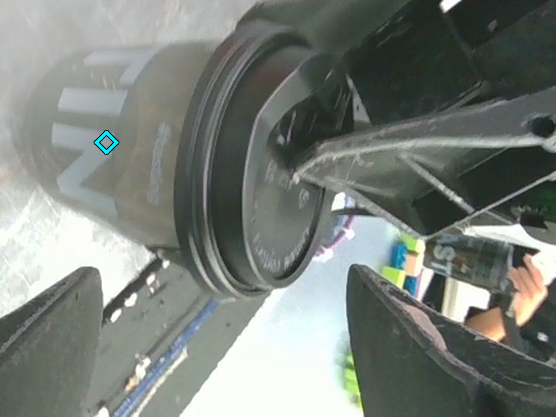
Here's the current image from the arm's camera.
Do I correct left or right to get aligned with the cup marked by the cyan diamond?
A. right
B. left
B.
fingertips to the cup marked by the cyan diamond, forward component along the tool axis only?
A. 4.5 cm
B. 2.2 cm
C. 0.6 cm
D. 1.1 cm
A.
